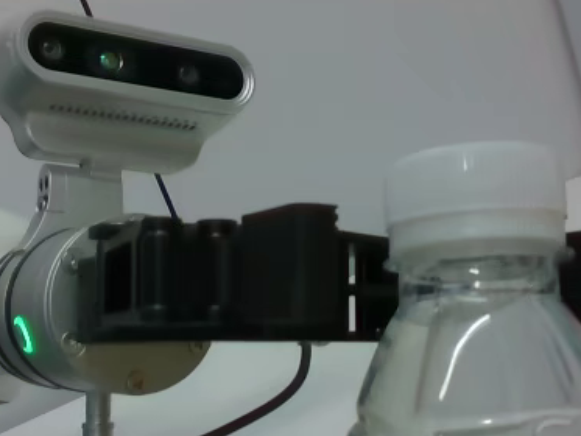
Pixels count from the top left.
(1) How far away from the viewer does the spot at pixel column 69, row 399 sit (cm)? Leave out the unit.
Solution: 76.3
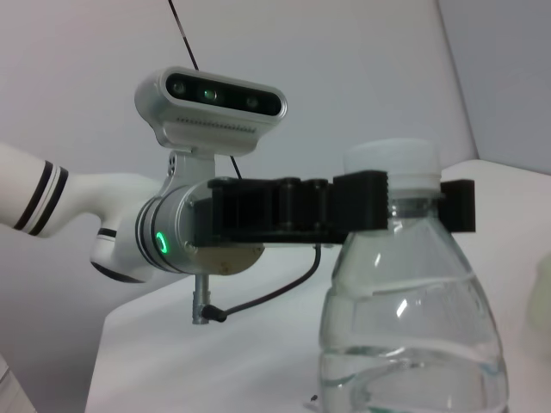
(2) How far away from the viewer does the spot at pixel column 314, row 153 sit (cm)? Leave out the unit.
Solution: 78.9
